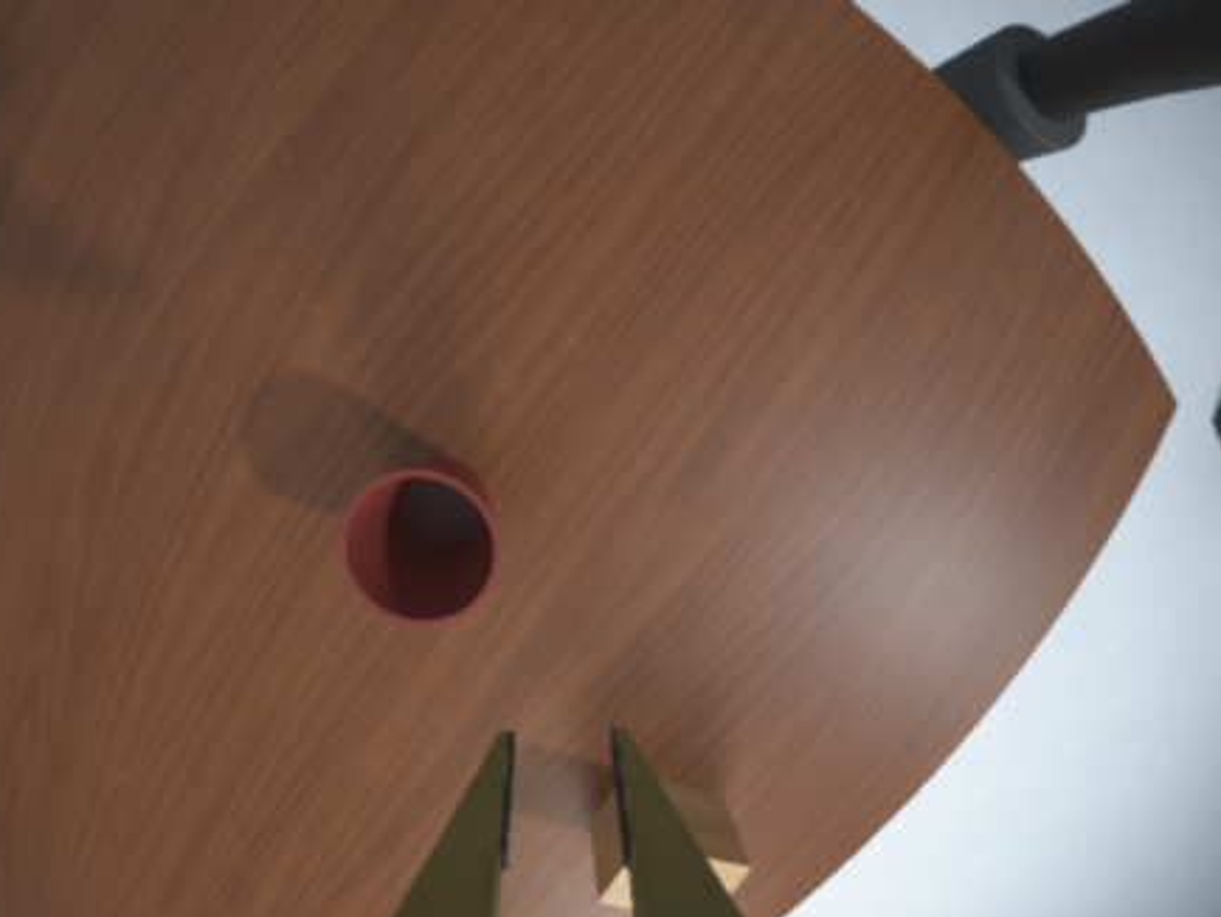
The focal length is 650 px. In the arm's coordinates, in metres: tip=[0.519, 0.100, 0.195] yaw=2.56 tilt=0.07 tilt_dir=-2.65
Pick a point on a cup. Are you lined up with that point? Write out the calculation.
Cup: at (423, 544)
Going straight down, the gripper lands at: (543, 489)
Gap right in the picture ≈ -0.064 m
Gap up in the picture ≈ -0.025 m
Picture right, in the arm's axes = (cos(yaw), sin(yaw)) = (cos(2.56), sin(2.56)) = (-0.836, 0.549)
Picture up, in the arm's axes = (-sin(yaw), cos(yaw)) = (-0.549, -0.836)
Move = gap right × picture right + gap up × picture up = -0.064 × (-0.836, 0.549) + (-0.025) × (-0.549, -0.836) = (0.067, -0.014) m
Target = tip + move = (0.519, 0.100) + (0.067, -0.014) = (0.586, 0.086) m
Length of the move = √(0.067² + (-0.014)²) = 0.068 m
Lined up (within 0.02 m)? 0.068 ≥ 0.02, so no
